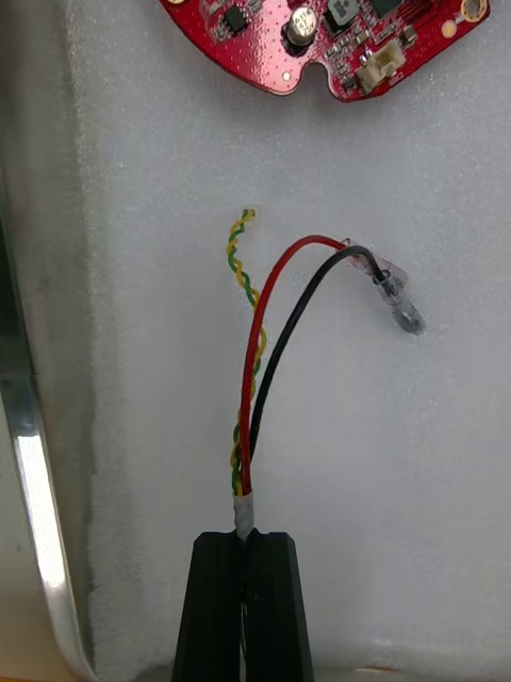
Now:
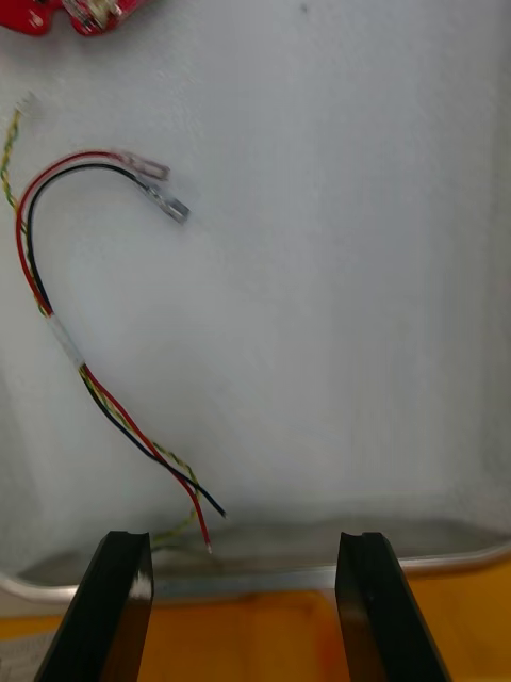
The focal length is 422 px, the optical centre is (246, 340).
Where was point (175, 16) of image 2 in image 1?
[452, 78]
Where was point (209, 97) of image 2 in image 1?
[470, 184]
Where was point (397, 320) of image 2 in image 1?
out of view
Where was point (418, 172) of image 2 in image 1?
out of view
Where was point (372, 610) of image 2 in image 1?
on the gripper
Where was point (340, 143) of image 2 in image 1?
out of view
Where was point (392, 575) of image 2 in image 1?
on the gripper
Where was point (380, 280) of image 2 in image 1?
out of view
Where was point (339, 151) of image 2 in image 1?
out of view
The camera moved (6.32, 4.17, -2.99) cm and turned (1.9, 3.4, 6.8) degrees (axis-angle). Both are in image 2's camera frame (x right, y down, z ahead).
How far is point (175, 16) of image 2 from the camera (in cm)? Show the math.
Same point in image 1: (452, 78)
Lens distortion: too large to triangulate
Estimated depth: about 14.3 cm
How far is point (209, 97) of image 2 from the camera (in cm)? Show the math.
Same point in image 1: (470, 184)
Lens distortion: small
Corrected for the turn = (470, 184) rotated by (-1.9, -3.4, -6.8) degrees = (418, 181)
Disparity in x = 418 - 209 = 209 px
Pixels from centre = 418 - 246 = 172 px
Depth = (focal length * move right - pixels from centre * move ahead) / disparity = (422 * 6.32 - 172 * (-2.99)) / 209 = (2667.04 - (-514.28)) / 209 = 3181.32 / 209 = 15.2 cm
